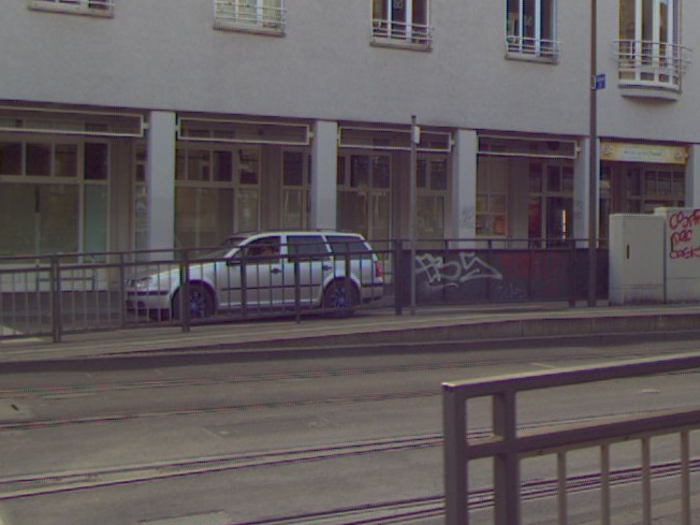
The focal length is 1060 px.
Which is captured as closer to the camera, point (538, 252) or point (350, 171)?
point (538, 252)

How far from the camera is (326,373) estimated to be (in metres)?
10.4

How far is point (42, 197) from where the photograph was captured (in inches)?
863

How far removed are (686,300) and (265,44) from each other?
10.2 metres

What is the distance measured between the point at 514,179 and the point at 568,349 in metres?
15.3

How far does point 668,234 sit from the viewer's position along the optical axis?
607 inches

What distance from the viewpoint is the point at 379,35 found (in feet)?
70.6

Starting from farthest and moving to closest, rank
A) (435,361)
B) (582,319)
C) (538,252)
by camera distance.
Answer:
(538,252) → (582,319) → (435,361)

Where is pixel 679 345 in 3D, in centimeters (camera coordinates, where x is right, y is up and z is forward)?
(377, -91, 1185)

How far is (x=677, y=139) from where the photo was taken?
2553 cm

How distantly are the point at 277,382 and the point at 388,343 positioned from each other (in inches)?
86.9

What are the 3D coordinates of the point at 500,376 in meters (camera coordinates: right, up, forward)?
(1.43, -1.03, 9.93)

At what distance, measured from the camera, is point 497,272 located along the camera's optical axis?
48.0 feet

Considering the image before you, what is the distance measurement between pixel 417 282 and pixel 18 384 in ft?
19.1

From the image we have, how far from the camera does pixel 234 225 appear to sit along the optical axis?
23727mm

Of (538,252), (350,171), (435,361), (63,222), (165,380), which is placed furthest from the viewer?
(350,171)

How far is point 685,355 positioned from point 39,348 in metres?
6.90

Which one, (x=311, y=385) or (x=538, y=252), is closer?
(x=311, y=385)

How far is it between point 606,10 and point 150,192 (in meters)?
11.5

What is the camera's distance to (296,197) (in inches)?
947

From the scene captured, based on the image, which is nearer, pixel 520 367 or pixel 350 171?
pixel 520 367

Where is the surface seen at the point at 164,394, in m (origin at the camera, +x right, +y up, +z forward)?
(-1.55, -1.07, 9.21)

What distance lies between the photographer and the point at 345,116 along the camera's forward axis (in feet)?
80.4
